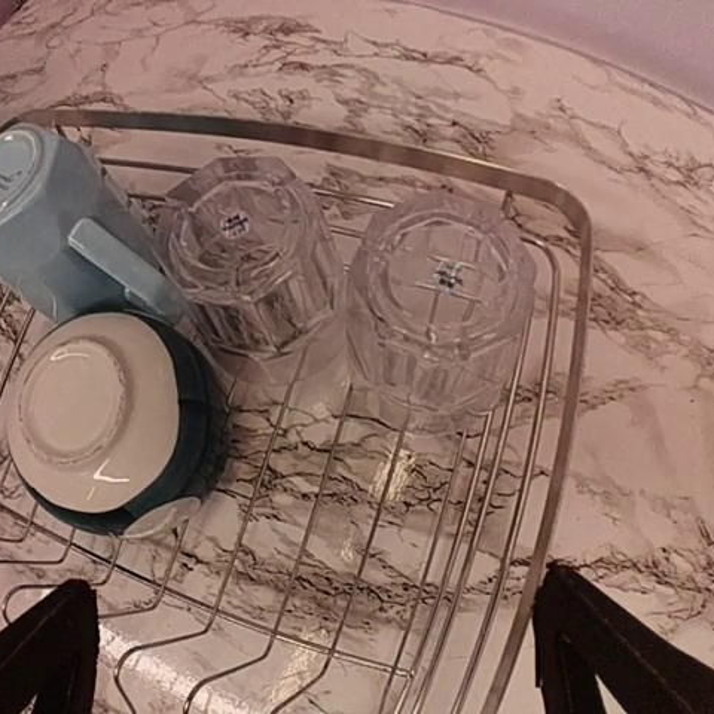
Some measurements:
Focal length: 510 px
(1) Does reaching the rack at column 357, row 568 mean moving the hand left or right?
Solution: Right
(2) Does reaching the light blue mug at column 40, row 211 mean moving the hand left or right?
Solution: Left
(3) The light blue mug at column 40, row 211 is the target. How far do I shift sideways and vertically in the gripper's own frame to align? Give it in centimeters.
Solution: 11.2 centimeters to the left, 5.8 centimeters up
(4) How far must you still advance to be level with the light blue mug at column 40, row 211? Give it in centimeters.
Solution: 13.6 centimeters
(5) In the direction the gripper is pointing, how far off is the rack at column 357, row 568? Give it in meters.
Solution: 0.114 meters
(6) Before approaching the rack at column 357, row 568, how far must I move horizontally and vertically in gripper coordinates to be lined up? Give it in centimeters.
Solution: 2.5 centimeters to the right, 12.2 centimeters down
